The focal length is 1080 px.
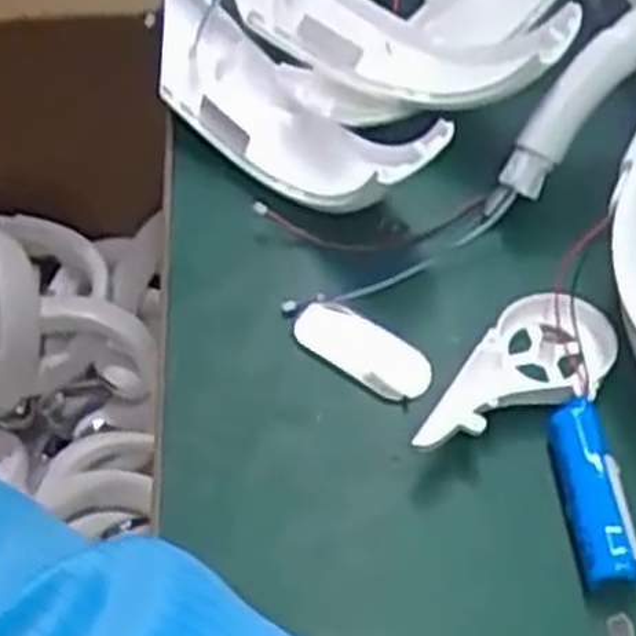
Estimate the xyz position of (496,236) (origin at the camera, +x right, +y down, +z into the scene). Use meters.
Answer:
(0.079, -0.036, 0.483)

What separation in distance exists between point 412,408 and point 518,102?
180 mm

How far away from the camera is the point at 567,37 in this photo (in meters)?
0.512

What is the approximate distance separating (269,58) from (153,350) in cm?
77.5

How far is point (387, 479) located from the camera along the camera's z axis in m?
0.400

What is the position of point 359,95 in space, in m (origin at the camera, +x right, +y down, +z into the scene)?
(0.020, -0.103, 0.528)

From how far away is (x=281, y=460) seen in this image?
1.329 feet

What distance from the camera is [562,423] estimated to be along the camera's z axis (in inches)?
15.62

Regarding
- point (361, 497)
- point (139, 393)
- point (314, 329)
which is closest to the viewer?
point (361, 497)

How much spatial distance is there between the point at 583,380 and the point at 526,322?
39mm

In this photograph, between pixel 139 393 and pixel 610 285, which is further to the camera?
pixel 139 393

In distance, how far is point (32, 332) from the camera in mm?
1287

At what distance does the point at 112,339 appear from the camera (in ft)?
4.210

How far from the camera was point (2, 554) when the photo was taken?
0.307 metres

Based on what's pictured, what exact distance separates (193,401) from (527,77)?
22.2 cm

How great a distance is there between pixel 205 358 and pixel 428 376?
0.088 metres

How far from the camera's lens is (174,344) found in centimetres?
43.0

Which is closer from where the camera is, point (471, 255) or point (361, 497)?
point (361, 497)

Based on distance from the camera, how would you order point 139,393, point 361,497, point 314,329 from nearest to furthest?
point 361,497
point 314,329
point 139,393

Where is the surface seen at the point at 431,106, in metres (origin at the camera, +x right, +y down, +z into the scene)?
(0.052, -0.096, 0.513)

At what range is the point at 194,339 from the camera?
0.434m

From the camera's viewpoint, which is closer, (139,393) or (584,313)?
(584,313)

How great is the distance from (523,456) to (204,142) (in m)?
0.209
